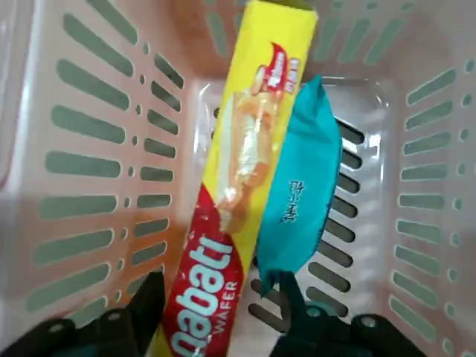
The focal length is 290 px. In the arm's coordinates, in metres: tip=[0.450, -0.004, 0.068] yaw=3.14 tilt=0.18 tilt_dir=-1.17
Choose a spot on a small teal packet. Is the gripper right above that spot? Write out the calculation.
Small teal packet: pixel (301, 179)
Spot straight below the gripper: (223, 280)
Error right in the image ≈ 0.044 m
Error up in the image ≈ 0.055 m
Image right, in the arm's axes = (cos(yaw), sin(yaw)) = (cos(3.14), sin(3.14)) = (-1.000, 0.002)
Image up, in the arm's axes = (-sin(yaw), cos(yaw)) = (-0.002, -1.000)
Move = error right · image right + error up · image up = 0.044 · (-1.000, 0.002) + 0.055 · (-0.002, -1.000) = (-0.044, -0.055) m
Target = tip + move = (0.450, -0.004) + (-0.044, -0.055) = (0.406, -0.059) m
Length of the move = √((-0.044)² + (-0.055)²) = 0.070 m
Lined up (within 0.02 m)? 0.070 ≥ 0.02, so no
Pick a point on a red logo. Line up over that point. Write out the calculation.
Red logo: pixel (216, 260)
Spot straight below the gripper: (223, 280)
Error right in the image ≈ 0.003 m
Error up in the image ≈ 0.020 m
Image right, in the arm's axes = (cos(yaw), sin(yaw)) = (cos(3.14), sin(3.14)) = (-1.000, 0.002)
Image up, in the arm's axes = (-sin(yaw), cos(yaw)) = (-0.002, -1.000)
Move = error right · image right + error up · image up = 0.003 · (-1.000, 0.002) + 0.020 · (-0.002, -1.000) = (-0.003, -0.020) m
Target = tip + move = (0.450, -0.004) + (-0.003, -0.020) = (0.447, -0.024) m
Length of the move = √((-0.003)² + (-0.020)²) = 0.02022 m
Lined up to begin with (within 0.02 m)? 0.02022 ≥ 0.02, so no
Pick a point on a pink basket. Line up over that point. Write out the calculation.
Pink basket: pixel (97, 149)
Spot straight below the gripper: (223, 280)
Error right in the image ≈ -0.048 m
Error up in the image ≈ 0.066 m
Image right, in the arm's axes = (cos(yaw), sin(yaw)) = (cos(3.14), sin(3.14)) = (-1.000, 0.002)
Image up, in the arm's axes = (-sin(yaw), cos(yaw)) = (-0.002, -1.000)
Move = error right · image right + error up · image up = -0.048 · (-1.000, 0.002) + 0.066 · (-0.002, -1.000) = (0.048, -0.066) m
Target = tip + move = (0.450, -0.004) + (0.048, -0.066) = (0.498, -0.070) m
Length of the move = √(0.048² + (-0.066)²) = 0.082 m
Lined up to begin with (within 0.02 m)? 0.082 ≥ 0.02, so no
